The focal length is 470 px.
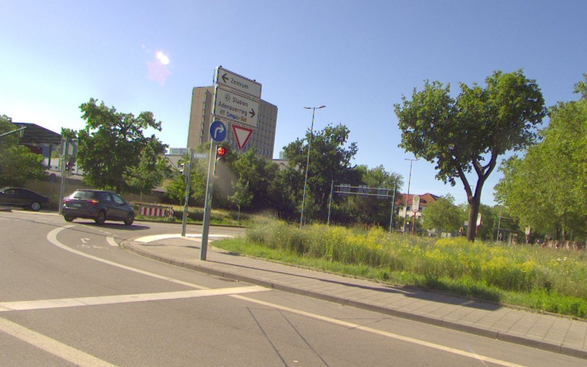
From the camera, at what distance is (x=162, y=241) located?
18.3 meters

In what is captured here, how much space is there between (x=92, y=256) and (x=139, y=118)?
49361 millimetres

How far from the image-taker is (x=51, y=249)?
1307 centimetres

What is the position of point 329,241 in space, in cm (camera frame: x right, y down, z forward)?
(120, 186, 1554)

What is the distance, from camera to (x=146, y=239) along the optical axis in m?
18.5

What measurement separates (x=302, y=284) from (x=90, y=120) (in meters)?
50.4

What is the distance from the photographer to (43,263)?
1046 cm

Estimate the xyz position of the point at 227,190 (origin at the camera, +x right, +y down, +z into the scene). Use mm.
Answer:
(-9724, 1136, 70869)

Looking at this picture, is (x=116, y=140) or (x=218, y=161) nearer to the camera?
(x=116, y=140)

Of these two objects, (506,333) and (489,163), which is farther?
(489,163)

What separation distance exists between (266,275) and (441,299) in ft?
14.2

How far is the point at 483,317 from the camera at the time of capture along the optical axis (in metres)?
9.11

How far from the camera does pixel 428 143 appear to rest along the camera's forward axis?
1116 inches

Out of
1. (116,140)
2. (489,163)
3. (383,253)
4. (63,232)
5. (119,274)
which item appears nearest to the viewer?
(119,274)

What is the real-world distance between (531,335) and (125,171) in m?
50.6

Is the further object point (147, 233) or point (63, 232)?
point (147, 233)

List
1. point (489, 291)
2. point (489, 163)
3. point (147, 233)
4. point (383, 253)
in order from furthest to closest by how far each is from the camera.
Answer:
1. point (489, 163)
2. point (147, 233)
3. point (383, 253)
4. point (489, 291)

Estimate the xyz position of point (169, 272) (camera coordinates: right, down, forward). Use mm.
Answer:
(-2955, 2064, 11369)

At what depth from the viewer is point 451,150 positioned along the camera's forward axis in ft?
86.3

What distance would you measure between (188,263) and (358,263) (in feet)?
17.2

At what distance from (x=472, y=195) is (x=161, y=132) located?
4154 centimetres

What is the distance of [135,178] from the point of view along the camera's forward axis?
54.0m

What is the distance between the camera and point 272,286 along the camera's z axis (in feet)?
35.3
